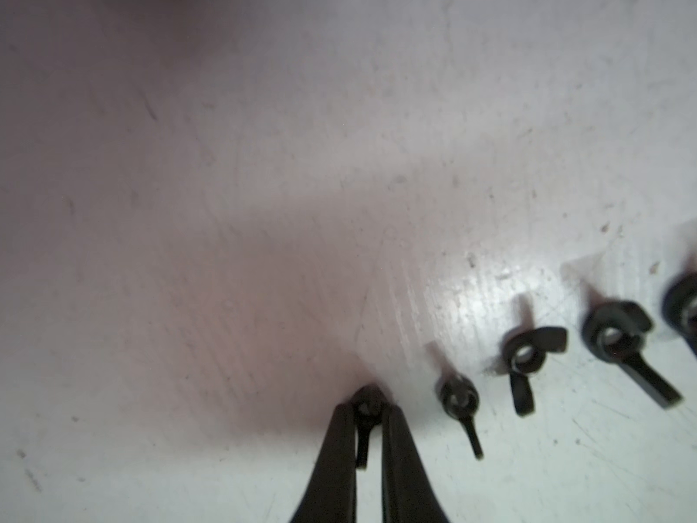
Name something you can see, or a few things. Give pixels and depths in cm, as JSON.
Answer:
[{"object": "wing nut", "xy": [367, 401], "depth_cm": 9.5}]

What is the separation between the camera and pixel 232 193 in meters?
0.08

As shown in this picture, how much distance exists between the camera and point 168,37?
0.233 ft

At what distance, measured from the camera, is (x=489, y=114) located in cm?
6.9

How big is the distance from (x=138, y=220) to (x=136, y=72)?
0.03 m

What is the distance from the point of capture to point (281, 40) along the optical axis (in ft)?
0.23

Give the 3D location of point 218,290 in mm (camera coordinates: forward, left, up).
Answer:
(88, 37, -8)

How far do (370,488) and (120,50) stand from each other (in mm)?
141

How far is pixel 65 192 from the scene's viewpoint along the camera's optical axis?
8.3 cm

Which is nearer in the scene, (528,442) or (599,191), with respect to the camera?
(599,191)

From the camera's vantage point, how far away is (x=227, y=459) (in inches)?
4.14

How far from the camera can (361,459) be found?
9.9cm

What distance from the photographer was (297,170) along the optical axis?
0.252 feet

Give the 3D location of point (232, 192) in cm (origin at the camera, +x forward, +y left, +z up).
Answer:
(8.0, 3.0, 1.7)

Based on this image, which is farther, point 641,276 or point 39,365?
point 39,365

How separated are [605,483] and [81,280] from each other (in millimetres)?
183

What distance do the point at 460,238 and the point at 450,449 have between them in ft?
0.23
